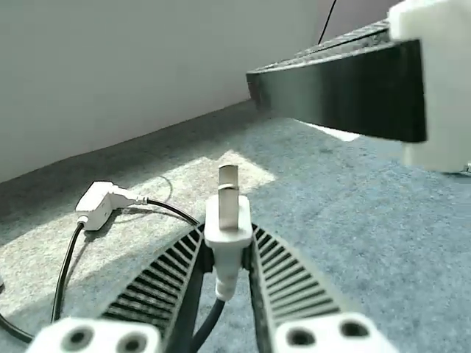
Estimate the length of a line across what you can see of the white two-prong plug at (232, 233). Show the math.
Actual span ≈ 1.7 cm
Opposite edges: (204, 233), (252, 233)
Span in pixels = 252 - 204 = 48 px
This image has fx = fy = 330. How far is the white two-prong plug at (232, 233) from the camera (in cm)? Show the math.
Distance = focal length · actual span / span in pixels = 330 · 1.7 / 48 = 11.7 cm
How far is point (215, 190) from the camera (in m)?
0.371
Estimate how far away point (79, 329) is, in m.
0.073
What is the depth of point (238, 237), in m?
0.116
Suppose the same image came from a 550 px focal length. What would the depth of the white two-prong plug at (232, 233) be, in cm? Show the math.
Distance = focal length · actual span / span in pixels = 550 · 1.7 / 48 = 19.5 cm
